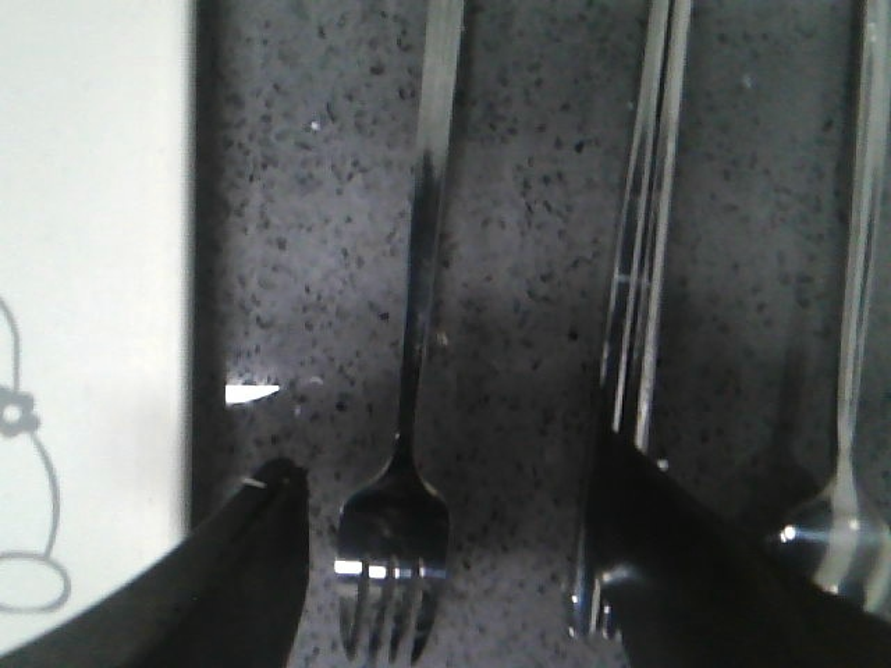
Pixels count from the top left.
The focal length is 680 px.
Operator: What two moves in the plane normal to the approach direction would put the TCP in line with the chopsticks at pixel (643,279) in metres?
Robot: 0.042m right, 0.025m up
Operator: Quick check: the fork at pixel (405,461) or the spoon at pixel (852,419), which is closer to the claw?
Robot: the fork
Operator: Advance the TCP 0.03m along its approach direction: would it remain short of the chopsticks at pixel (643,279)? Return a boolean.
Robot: true
